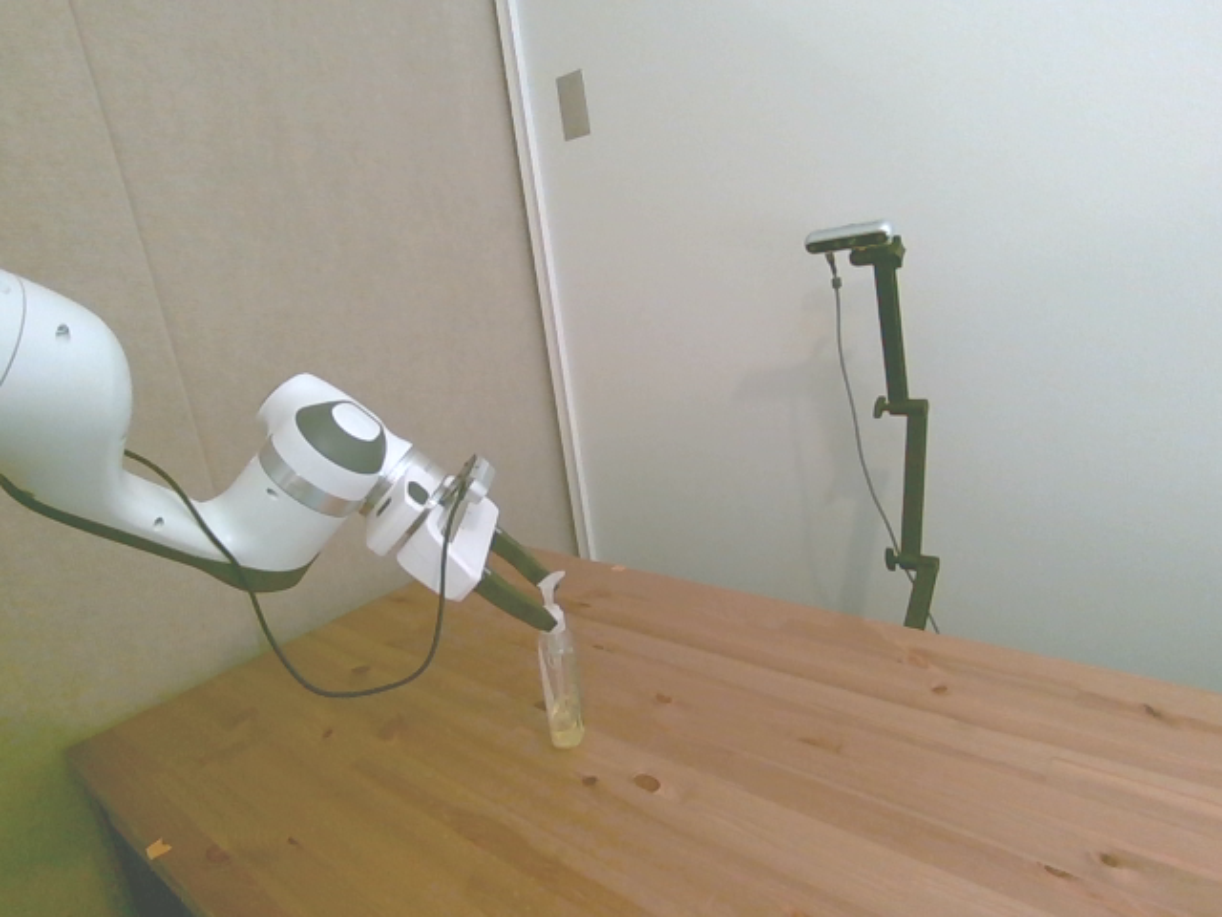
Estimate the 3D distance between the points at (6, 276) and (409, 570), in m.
0.37
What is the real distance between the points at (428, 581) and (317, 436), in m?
0.17
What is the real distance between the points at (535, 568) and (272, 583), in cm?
28.1
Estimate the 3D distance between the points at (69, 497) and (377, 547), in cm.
24.7
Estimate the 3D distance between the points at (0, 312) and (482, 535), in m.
0.44
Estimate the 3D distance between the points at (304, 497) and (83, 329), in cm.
21.3
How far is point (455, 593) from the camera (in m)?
0.70
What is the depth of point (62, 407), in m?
0.46
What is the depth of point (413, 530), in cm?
70.2
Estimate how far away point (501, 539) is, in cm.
83.9
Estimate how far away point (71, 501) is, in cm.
51.9
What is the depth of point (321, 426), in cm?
64.0
